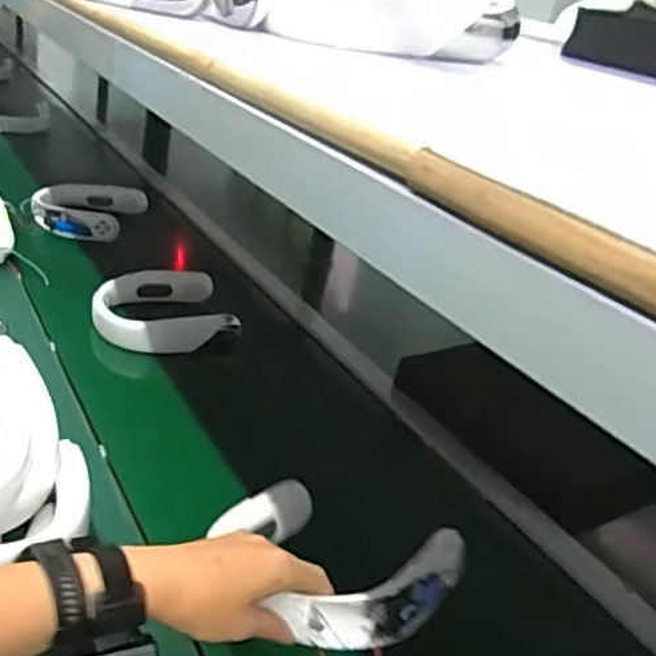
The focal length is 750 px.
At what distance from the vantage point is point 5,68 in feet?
8.221

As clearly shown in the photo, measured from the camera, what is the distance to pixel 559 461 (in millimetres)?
1003

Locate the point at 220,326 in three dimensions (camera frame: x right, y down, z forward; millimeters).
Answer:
(-168, 0, 1102)

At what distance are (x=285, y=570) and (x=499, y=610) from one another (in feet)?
1.544

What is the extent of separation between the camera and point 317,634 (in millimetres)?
582

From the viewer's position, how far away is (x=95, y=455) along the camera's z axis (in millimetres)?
821

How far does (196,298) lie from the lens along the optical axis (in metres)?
1.241

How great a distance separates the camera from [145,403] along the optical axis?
3.623 feet

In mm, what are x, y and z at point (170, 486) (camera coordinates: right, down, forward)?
(-235, 232, 1061)

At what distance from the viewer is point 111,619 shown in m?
0.466

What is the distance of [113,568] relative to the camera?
18.65 inches

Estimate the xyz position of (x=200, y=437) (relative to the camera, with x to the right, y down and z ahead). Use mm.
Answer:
(-197, 164, 1093)

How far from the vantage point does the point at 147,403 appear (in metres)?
1.104
